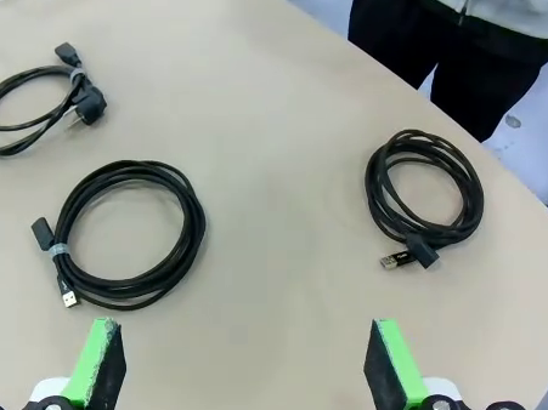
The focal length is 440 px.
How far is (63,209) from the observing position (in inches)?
15.81

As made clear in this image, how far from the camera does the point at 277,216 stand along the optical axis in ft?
1.401

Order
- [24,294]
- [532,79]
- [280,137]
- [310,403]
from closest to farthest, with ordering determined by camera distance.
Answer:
[310,403] < [24,294] < [280,137] < [532,79]

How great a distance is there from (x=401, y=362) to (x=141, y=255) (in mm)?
324

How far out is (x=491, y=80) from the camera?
73.8 cm

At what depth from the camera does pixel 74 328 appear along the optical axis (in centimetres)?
35.6

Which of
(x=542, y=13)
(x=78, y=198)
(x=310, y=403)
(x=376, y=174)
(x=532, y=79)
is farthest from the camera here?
(x=532, y=79)

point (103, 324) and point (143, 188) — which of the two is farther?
point (143, 188)

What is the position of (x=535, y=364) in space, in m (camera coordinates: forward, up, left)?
(0.360, -0.152, -0.261)

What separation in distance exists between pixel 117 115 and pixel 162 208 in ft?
0.473

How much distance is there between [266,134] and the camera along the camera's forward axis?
0.481 meters

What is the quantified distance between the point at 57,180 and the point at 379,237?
342mm

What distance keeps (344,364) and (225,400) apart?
10.5cm

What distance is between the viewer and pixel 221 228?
0.417 metres

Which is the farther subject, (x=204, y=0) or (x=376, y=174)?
(x=204, y=0)

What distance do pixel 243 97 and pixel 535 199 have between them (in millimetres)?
368

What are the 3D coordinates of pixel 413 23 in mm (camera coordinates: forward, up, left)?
(732, 330, -259)

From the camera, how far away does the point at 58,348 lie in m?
0.344

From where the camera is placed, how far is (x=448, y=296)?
394 millimetres

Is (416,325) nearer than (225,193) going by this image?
Yes

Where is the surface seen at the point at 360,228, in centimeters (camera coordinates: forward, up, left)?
(42.6, -2.3, -8.5)

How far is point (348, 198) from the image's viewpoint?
443 millimetres

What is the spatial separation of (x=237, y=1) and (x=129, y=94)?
0.239m
